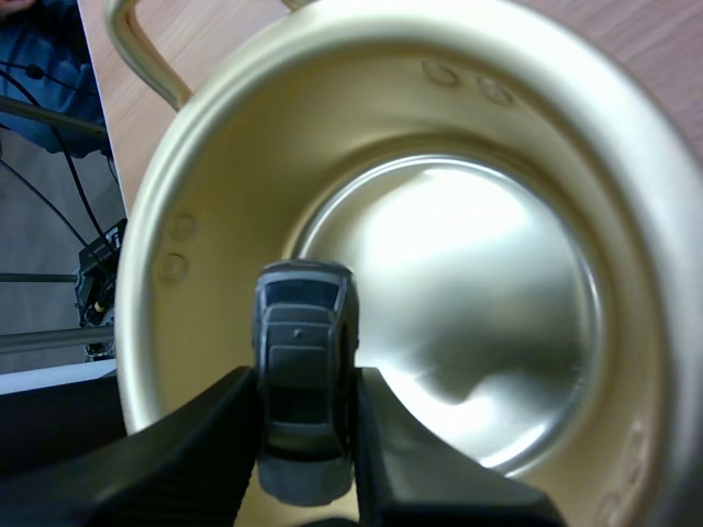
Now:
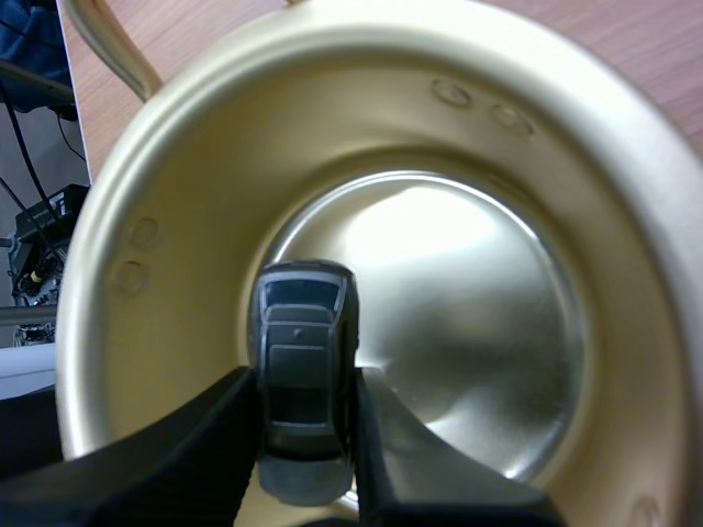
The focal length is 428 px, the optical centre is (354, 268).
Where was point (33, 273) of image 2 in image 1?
[96, 304]
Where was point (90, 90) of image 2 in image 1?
[118, 119]
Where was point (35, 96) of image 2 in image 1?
[87, 141]
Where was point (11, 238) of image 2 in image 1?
[76, 274]
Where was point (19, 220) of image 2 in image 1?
[82, 256]
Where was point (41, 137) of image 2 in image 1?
[96, 180]
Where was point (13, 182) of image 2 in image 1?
[76, 224]
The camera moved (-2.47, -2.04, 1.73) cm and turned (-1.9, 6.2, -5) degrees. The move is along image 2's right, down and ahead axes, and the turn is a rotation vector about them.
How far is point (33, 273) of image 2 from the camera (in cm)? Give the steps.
Same point in image 1: (96, 304)
Lens distortion: small
Corrected for the turn = (96, 304) rotated by (1.9, -6.2, 5) degrees = (27, 266)
Disparity in y = 266 - 273 = -7 px, too small to triangulate
Depth by eye ≈ 108.9 cm
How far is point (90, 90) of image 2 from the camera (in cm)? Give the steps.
Same point in image 1: (118, 119)
Lens distortion: small
Corrected for the turn = (118, 119) rotated by (1.9, -6.2, 5) degrees = (66, 68)
Disparity in x = 66 - 90 = -24 px
Pixels from centre = 66 - 354 = -288 px
Depth = (focal length * move right - pixels from centre * move ahead) / disparity = (428 * (-2.47) - (-288) * 1.73) / (-24) = (-1057.16 - (-498.24)) / (-24) = -558.92 / (-24) = 23.3 cm
